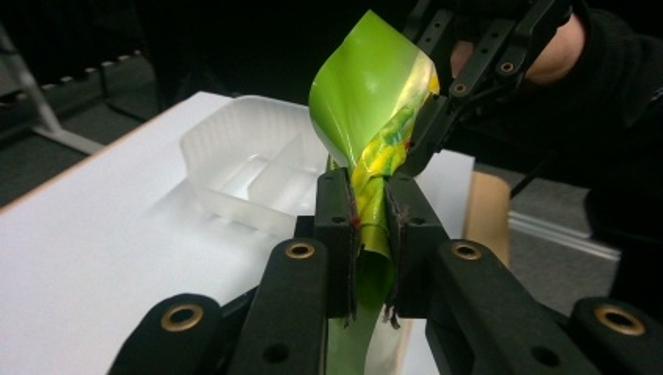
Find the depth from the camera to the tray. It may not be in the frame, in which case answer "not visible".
0.474 meters

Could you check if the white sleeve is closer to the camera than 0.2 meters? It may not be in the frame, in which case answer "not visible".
not visible

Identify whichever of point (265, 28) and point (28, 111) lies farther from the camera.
Point (28, 111)

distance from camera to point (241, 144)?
0.468 meters

